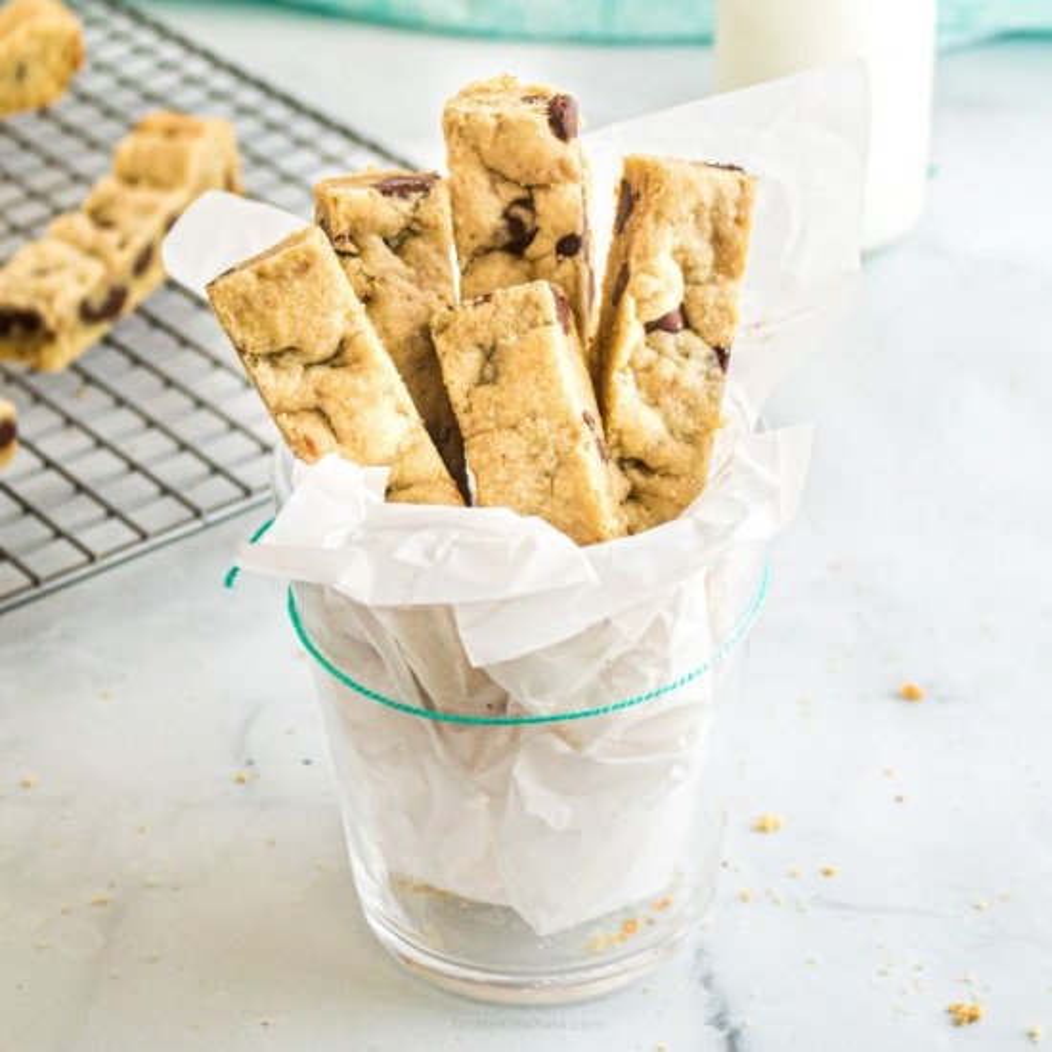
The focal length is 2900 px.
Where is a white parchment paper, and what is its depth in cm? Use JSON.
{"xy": [547, 586], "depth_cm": 45.5}
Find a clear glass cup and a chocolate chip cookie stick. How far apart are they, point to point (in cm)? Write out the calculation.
Clear glass cup: at (523, 800), depth ≈ 49.1 cm
Chocolate chip cookie stick: at (670, 326), depth ≈ 48.8 cm
Offset across the image ≈ 8.4 cm
Depth offset = 49.1 − 48.8 = 0.3 cm
Distance = √(offset across the image² + depth offset²) = √(8.4² + 0.3²) = 8.4 cm
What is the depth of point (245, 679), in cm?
60.0
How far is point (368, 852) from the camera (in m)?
0.523
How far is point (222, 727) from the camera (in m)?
0.587
